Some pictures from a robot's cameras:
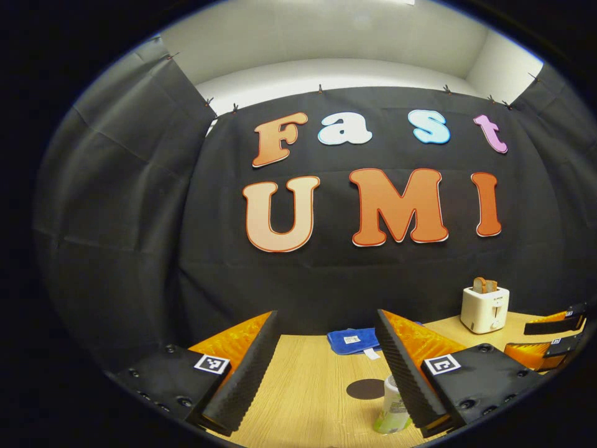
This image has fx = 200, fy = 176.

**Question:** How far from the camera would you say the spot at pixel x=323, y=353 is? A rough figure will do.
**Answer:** Roughly 54 cm.

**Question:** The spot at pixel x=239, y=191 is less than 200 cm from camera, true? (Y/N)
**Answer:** Y

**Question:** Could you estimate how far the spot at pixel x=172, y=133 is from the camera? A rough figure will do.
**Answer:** I'd estimate 81 cm.

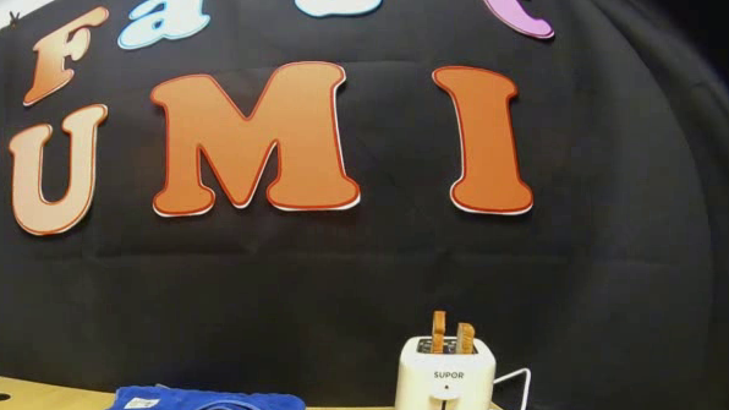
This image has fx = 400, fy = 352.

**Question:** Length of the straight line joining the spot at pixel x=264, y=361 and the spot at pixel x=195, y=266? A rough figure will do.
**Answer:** The distance is about 22 cm.

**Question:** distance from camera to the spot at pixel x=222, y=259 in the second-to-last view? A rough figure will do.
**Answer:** The depth is 80 cm.

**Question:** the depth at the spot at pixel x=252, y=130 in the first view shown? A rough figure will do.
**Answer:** The spot at pixel x=252, y=130 in the first view shown sits about 95 cm away.

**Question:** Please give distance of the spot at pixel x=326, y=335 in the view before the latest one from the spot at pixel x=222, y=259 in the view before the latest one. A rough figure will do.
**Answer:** roughly 56 cm

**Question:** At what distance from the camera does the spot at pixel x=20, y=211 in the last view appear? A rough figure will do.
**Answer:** Approximately 62 cm.

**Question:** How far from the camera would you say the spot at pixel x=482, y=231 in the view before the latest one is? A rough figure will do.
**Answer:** 52 cm.

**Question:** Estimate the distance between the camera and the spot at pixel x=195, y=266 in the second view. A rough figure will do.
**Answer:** That's 61 cm.

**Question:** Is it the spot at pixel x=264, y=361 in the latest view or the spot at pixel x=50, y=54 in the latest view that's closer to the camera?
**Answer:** The spot at pixel x=264, y=361 in the latest view, it seems.

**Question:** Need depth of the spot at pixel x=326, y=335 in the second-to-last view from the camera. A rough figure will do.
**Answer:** Roughly 67 cm.

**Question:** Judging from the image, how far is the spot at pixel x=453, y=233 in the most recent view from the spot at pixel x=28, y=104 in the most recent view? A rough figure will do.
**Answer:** They're about 101 cm apart.

